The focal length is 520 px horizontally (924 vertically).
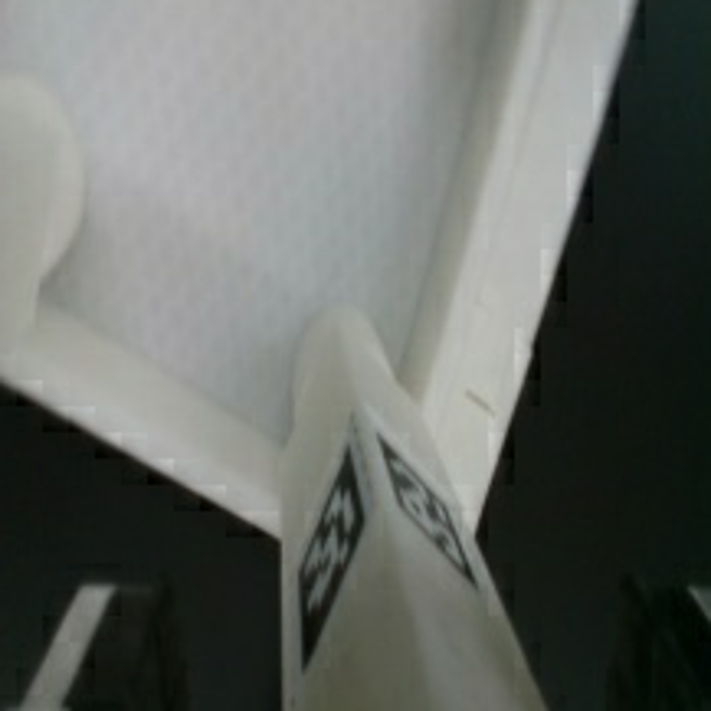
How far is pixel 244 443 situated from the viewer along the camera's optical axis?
169 millimetres

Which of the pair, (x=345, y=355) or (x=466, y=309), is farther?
(x=466, y=309)

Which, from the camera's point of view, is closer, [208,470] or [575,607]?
[208,470]

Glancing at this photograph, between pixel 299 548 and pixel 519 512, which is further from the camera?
pixel 519 512

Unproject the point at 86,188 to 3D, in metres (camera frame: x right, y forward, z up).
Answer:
(-0.082, 0.160, 0.029)

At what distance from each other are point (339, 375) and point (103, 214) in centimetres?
9.1

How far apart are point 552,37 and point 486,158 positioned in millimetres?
26

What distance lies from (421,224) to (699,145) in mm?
106

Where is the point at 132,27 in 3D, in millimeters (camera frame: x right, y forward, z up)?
(-66, 154, 55)

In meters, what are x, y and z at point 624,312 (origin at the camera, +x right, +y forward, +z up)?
(0.101, 0.195, 0.009)

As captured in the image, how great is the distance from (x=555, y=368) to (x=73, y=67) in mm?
171

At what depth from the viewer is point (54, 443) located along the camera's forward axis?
6.78 inches

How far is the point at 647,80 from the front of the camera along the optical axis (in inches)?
7.11

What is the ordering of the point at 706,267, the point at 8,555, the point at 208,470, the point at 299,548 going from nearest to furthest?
1. the point at 299,548
2. the point at 208,470
3. the point at 8,555
4. the point at 706,267

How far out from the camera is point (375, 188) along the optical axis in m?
0.172

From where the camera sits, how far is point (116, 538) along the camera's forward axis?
181mm

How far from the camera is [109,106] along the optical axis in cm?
15.7

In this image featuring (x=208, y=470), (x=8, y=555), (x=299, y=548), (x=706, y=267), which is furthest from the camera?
(x=706, y=267)

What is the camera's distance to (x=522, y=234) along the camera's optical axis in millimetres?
154

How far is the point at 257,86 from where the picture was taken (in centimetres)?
16.2

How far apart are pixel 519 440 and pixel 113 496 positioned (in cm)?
14.6

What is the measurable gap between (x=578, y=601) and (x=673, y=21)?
129mm

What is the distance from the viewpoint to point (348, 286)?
177mm
